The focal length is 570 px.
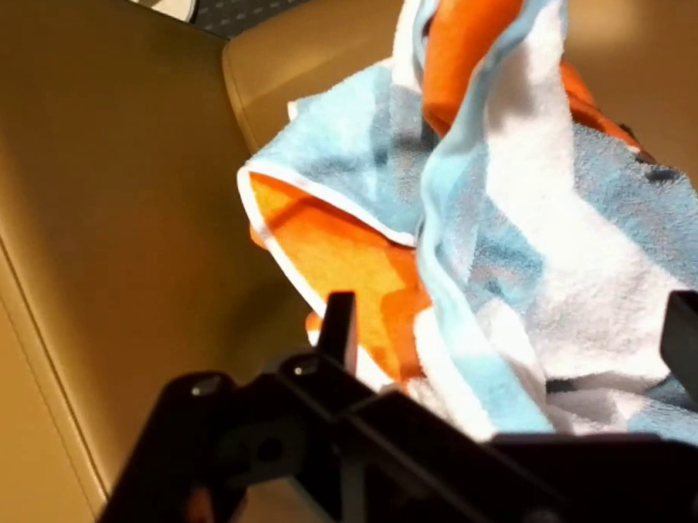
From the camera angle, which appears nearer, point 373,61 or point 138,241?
point 138,241

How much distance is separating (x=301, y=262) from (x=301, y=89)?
15.9 cm

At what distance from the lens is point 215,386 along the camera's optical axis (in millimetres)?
111

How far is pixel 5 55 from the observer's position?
0.255 m

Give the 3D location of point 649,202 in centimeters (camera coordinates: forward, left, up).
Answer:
(29.7, -16.6, 3.3)

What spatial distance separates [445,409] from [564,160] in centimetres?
14.9

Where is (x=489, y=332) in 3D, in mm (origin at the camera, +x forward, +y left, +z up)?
(261, -66, -33)

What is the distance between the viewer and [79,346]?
25.4 centimetres

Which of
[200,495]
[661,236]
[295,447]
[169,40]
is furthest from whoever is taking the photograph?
[169,40]

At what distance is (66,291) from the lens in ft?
0.833

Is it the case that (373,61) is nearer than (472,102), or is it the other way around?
(472,102)

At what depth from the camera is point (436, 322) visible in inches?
9.54

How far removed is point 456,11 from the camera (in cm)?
30.7

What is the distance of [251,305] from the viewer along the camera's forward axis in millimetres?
403

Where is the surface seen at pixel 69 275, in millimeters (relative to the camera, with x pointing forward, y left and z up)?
(257, 119, -6)

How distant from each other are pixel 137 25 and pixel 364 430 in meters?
0.348

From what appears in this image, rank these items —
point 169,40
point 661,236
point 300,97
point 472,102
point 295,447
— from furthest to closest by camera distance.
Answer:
point 300,97 → point 169,40 → point 661,236 → point 472,102 → point 295,447

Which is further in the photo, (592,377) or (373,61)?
(373,61)

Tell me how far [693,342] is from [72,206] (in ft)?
0.833

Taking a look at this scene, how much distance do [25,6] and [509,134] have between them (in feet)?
0.778

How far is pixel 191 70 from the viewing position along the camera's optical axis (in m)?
0.417

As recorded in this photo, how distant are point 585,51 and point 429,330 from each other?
0.261 metres

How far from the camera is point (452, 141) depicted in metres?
0.245
